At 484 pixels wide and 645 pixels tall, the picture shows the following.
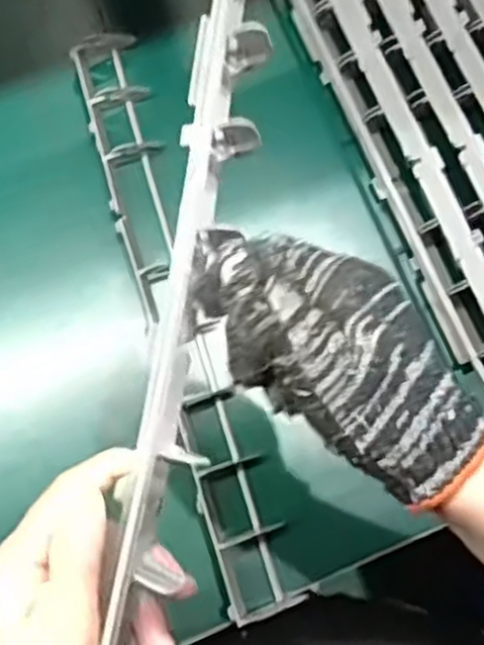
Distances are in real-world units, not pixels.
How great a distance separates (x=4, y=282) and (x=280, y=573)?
0.894 feet

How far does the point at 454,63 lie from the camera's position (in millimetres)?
545

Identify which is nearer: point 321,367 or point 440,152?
point 321,367

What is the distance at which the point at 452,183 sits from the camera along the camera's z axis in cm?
53.2

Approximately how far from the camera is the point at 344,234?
59.1 centimetres

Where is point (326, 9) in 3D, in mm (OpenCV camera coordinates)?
(62, -231, 546)

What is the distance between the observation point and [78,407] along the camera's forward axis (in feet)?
1.684

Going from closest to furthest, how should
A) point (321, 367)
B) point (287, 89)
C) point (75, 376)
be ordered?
point (321, 367) < point (75, 376) < point (287, 89)

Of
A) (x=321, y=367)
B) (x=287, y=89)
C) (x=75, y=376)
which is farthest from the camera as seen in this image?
(x=287, y=89)

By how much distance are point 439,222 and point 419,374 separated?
0.845 feet

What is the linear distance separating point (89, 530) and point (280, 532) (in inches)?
9.61

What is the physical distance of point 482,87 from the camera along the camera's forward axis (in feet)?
1.787

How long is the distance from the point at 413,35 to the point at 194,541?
389 millimetres

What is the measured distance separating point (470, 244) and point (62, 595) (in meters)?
0.352

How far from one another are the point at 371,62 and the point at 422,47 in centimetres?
4.1

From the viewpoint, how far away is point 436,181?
0.526m

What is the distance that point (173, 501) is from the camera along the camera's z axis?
1.713 ft

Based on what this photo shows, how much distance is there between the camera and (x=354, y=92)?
0.550 meters

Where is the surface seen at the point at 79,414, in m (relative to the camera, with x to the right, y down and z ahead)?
(-0.110, 0.061, 0.513)

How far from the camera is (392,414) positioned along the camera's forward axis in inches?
11.30

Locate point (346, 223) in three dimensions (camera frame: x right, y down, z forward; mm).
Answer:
(80, -78, 588)

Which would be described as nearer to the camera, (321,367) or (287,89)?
(321,367)
